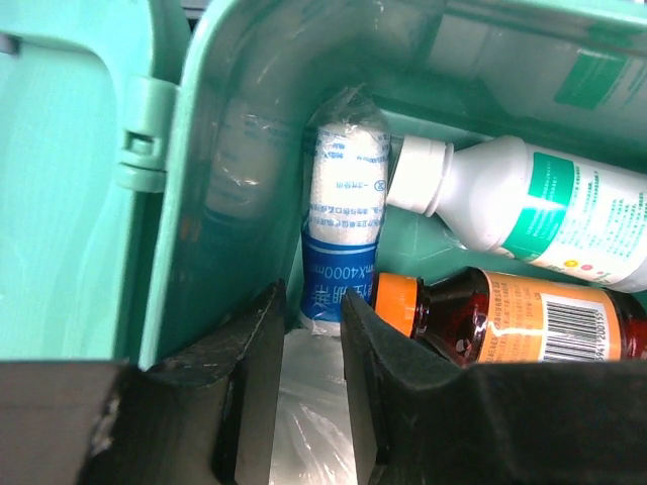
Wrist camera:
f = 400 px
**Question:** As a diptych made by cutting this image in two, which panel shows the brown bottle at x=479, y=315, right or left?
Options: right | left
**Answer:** right

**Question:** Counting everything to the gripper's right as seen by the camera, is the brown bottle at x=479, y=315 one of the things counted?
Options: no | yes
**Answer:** yes

